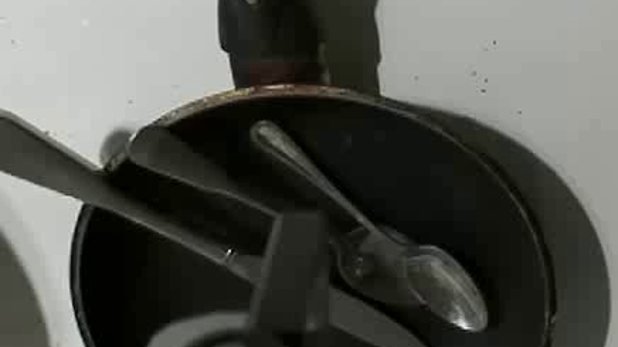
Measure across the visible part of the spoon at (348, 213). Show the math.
Physical span: about 12.7 cm
Edge pixels: (255, 144), (488, 318)
Span in pixels = sqrt((488 - 255)^2 + (318 - 144)^2) = 291 px
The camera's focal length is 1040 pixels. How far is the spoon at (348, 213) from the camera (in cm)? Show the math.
Distance from the camera = focal length * physical span / span in pixels = 1040 * 12.7 / 291 = 45.4 cm
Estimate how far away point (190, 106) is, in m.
0.41
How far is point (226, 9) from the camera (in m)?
0.39
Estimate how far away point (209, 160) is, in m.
0.42
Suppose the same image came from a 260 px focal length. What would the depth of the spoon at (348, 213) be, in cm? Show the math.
Distance from the camera = focal length * physical span / span in pixels = 260 * 12.7 / 291 = 11.3 cm
